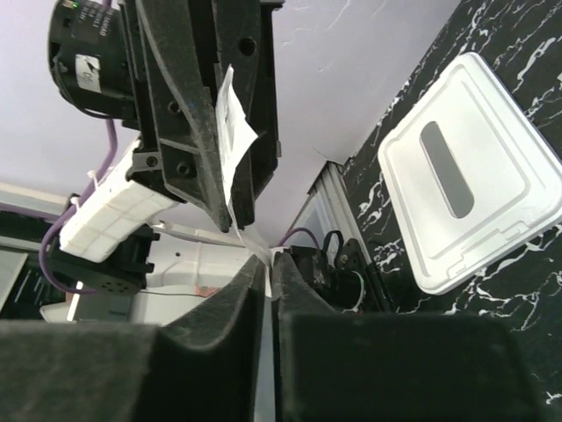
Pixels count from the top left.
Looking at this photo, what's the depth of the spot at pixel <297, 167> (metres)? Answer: Estimated at 0.832 m.
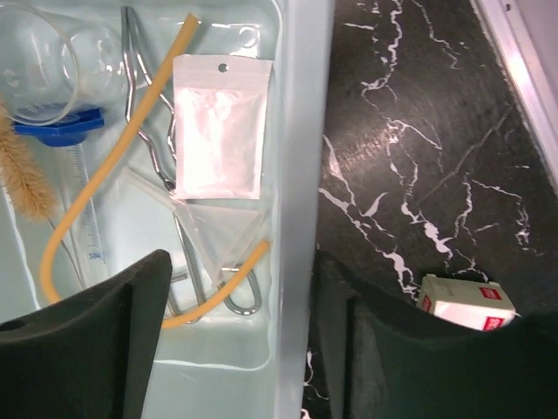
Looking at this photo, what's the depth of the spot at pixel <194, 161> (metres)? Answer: Estimated at 0.254 m.
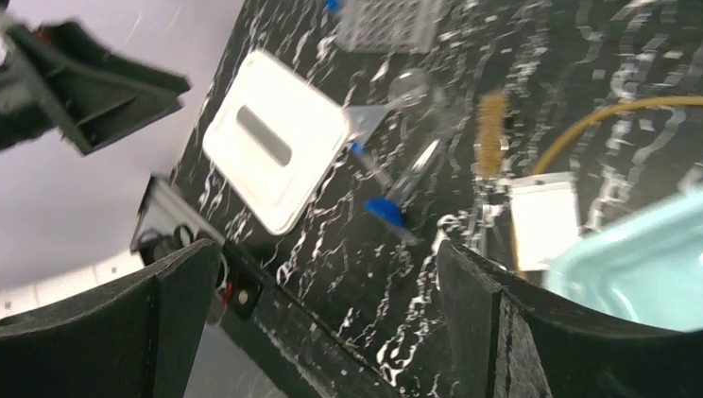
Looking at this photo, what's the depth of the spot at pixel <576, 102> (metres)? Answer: Estimated at 0.420 m.
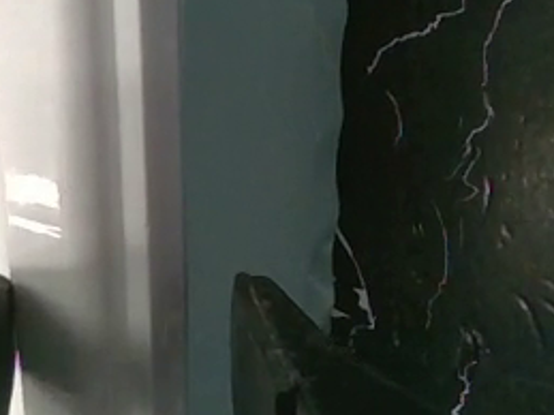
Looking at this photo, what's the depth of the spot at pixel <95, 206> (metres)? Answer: Estimated at 0.128 m.
